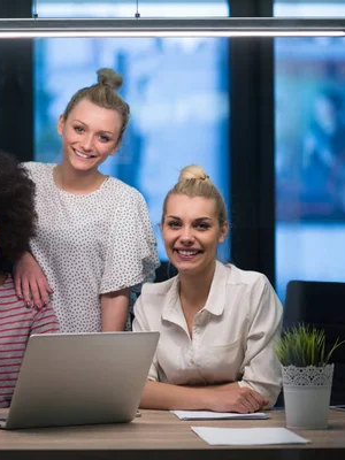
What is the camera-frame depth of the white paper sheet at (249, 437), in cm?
311.8
